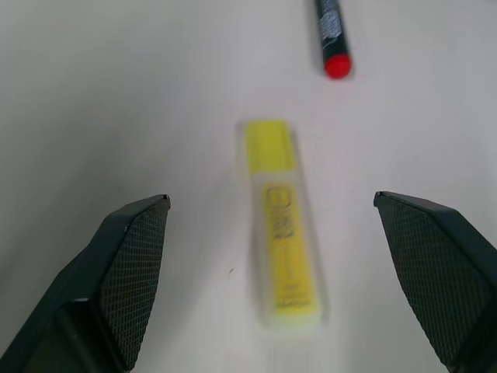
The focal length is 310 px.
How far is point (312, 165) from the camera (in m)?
0.187
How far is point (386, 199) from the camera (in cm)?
9.5
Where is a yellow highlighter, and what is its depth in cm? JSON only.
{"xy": [290, 289], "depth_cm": 14.9}
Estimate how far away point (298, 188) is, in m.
0.179
